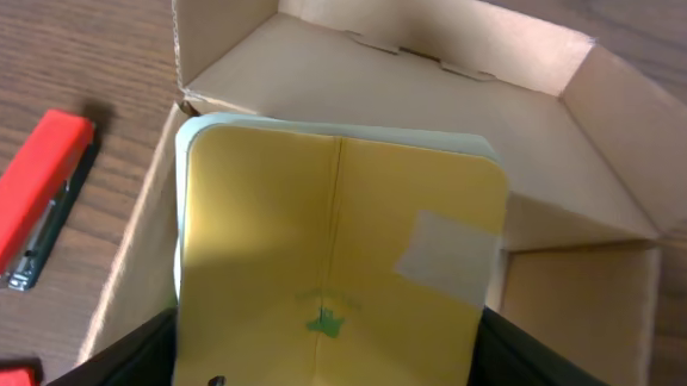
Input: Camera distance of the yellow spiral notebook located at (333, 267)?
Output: 8.8 centimetres.
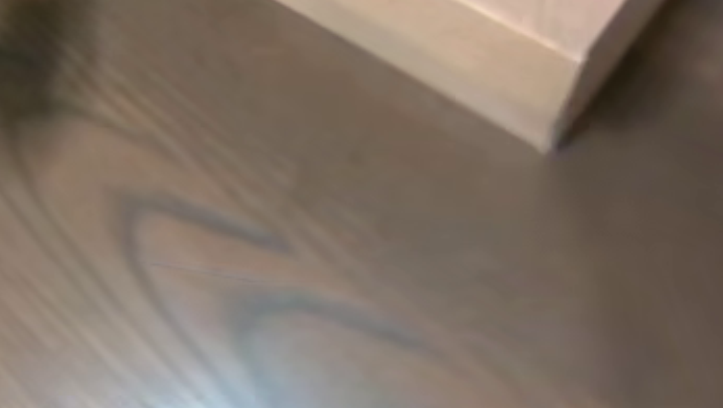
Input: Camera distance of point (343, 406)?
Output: 33.2 centimetres.
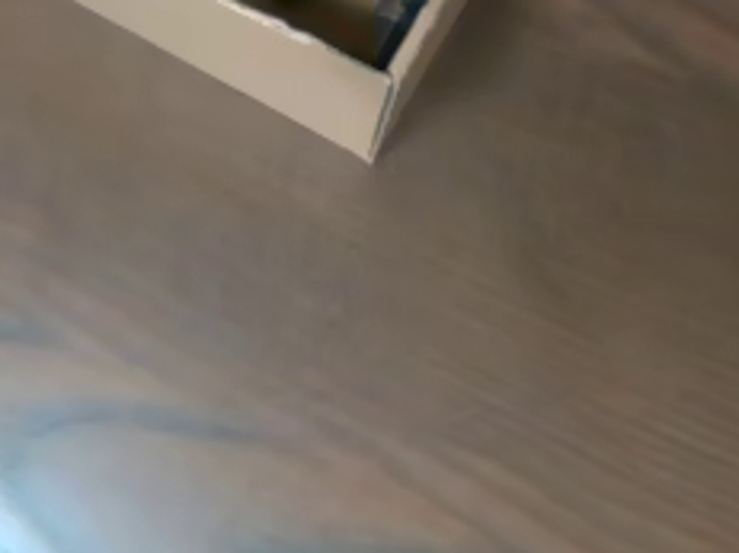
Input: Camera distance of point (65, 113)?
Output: 37.3 centimetres.
